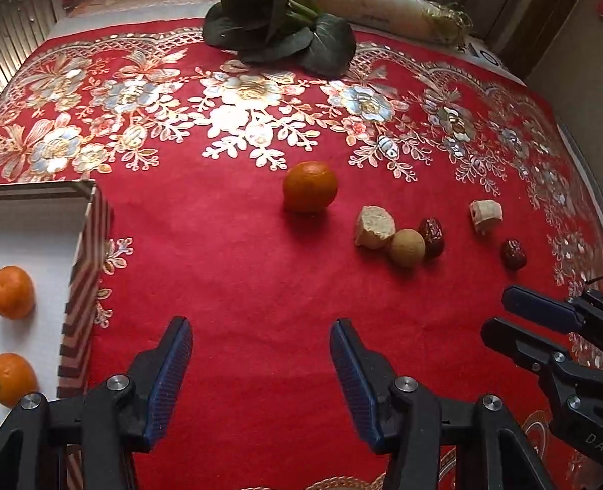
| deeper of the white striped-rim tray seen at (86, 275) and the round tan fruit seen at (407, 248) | the round tan fruit |
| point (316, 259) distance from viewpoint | 7.5 inches |
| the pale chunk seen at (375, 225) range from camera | 7.5 inches |
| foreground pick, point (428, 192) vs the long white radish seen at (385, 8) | point (428, 192) |
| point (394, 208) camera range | 8.7 inches |
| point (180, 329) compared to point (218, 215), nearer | point (180, 329) |
